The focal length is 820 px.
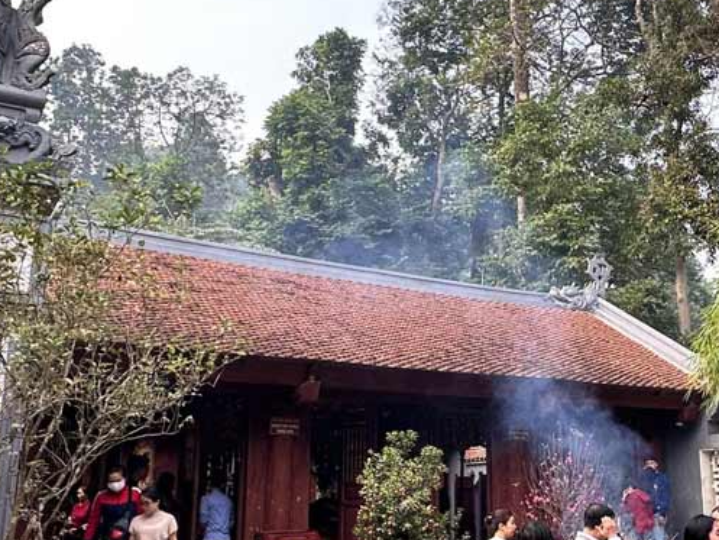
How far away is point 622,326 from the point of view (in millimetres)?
12605

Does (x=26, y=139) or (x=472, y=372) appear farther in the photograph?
(x=472, y=372)

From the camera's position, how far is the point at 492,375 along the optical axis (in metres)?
9.10

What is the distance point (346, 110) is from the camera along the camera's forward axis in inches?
1049

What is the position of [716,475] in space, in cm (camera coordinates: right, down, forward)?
(483, 279, 1047)

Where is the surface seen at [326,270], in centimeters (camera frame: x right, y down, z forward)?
(-44, 0, 1177)

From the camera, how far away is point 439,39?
26.8 meters

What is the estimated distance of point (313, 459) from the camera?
992 cm

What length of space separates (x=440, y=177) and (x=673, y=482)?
1649 cm

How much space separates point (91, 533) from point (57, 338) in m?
3.89

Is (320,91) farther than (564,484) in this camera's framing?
Yes

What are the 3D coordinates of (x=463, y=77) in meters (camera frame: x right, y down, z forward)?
(2.93, -5.35, 22.75)

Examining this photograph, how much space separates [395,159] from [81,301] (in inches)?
929

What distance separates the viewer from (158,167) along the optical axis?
27065mm

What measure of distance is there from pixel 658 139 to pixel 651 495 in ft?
27.6

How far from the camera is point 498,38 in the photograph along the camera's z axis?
69.0 feet

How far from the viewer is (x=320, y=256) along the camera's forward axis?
2468 cm

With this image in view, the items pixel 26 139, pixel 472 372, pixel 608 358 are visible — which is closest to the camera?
pixel 26 139

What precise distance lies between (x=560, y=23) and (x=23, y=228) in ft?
65.7

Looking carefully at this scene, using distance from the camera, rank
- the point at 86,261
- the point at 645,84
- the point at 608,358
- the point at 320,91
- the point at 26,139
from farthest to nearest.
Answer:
the point at 320,91
the point at 645,84
the point at 608,358
the point at 26,139
the point at 86,261

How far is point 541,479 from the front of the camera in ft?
33.1

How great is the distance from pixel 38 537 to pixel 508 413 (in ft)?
23.6
